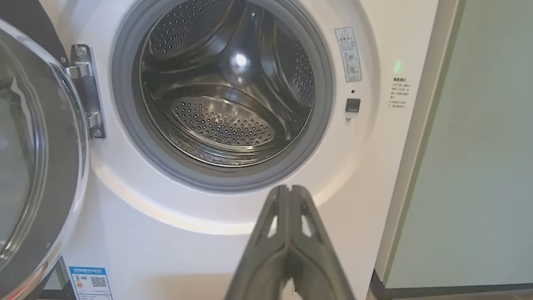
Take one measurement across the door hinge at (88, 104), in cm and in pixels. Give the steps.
Real size ≈ 13.9 cm
Edges: (76, 44), (95, 138)
Apparent size = √((95 − 76)² + (138 − 44)²) = 96 px
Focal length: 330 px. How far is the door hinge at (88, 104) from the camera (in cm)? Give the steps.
Depth = focal length × real size / apparent size = 330 × 13.9 / 96 = 47.8 cm
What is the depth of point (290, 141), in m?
0.562
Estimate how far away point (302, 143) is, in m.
0.547
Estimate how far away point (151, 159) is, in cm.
53.5
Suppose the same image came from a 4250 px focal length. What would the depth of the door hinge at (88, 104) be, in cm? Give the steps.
Depth = focal length × real size / apparent size = 4250 × 13.9 / 96 = 615.4 cm
